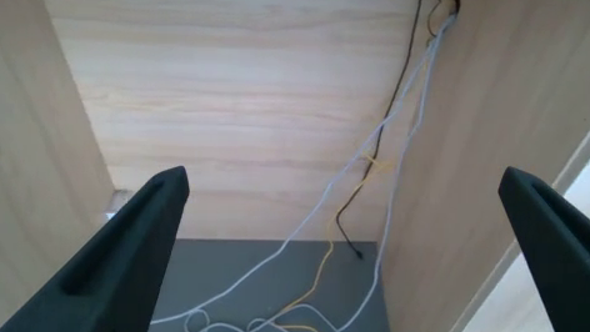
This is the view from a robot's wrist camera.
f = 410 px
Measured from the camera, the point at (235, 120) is 96.5cm away.
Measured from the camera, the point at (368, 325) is 106.4cm away.
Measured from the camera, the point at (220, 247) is 120.8cm away.
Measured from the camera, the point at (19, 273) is 72.1cm away.
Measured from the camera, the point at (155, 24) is 82.7cm away.
